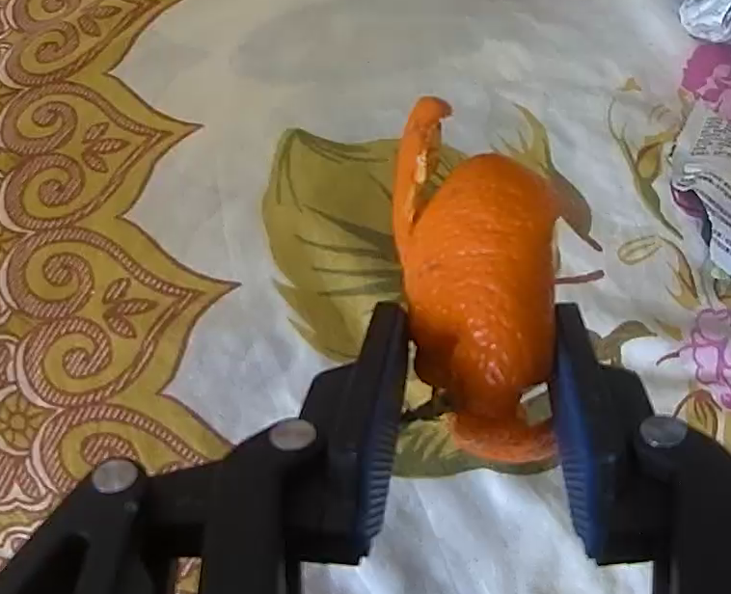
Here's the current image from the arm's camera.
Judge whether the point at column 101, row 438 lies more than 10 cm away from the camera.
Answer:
yes
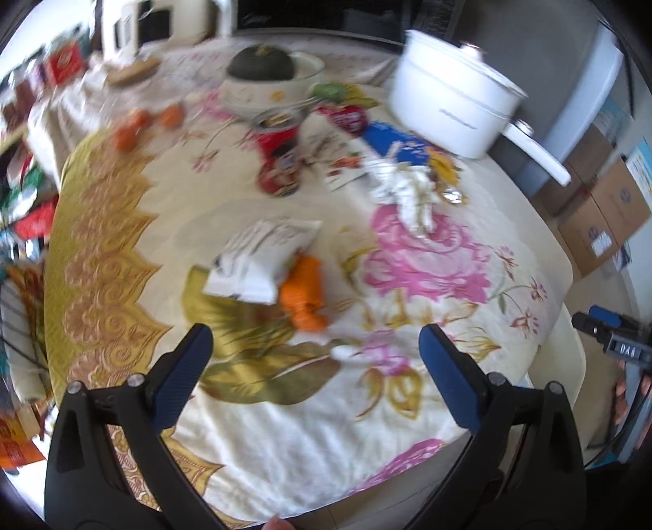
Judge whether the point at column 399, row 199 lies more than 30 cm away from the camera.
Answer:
no
